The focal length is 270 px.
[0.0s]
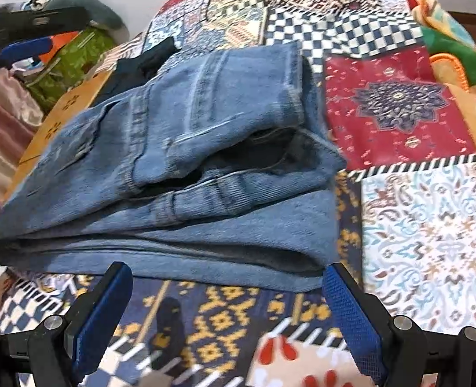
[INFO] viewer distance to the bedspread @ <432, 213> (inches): 7.0
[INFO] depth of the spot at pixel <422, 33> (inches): 10.0
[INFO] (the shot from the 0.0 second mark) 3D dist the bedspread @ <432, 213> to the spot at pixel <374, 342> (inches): 6.5
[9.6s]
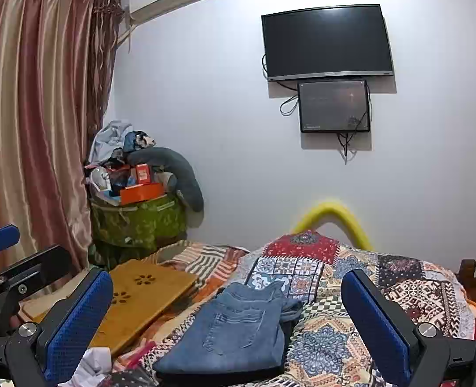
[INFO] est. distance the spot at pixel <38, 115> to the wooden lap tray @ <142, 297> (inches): 56.6
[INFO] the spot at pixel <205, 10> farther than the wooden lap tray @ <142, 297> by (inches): 32.5
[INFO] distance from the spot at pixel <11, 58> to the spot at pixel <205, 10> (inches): 54.8
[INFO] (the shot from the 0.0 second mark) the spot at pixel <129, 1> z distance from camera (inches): 51.2
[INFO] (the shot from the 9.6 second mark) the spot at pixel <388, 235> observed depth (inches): 57.5
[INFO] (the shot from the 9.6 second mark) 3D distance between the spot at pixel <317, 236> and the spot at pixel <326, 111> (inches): 31.4
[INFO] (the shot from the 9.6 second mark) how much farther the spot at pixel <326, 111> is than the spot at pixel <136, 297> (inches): 24.3
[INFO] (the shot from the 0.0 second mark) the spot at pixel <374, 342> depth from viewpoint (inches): 2.5
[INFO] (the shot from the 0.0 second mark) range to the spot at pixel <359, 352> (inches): 2.8
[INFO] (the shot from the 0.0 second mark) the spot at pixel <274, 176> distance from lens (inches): 5.6
